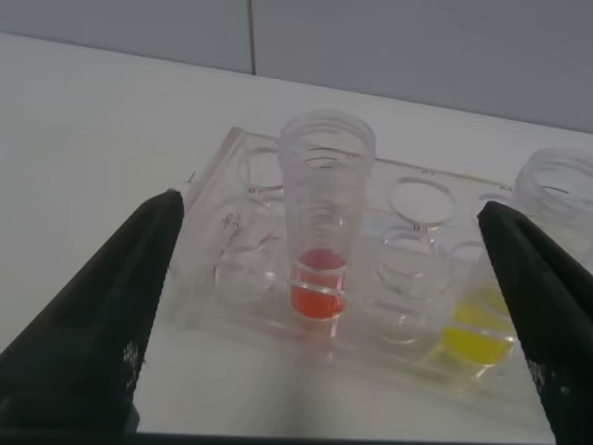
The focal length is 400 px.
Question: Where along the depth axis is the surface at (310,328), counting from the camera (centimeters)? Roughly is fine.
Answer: The depth is 21 centimeters.

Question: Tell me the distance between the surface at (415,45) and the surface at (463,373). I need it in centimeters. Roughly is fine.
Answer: About 26 centimeters.

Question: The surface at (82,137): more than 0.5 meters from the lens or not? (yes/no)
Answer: No.

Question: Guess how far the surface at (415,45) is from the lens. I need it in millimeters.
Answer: Approximately 331 millimeters.

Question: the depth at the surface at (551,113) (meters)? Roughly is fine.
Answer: Roughly 0.34 meters.

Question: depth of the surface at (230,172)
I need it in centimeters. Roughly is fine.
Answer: Its depth is about 30 centimeters.

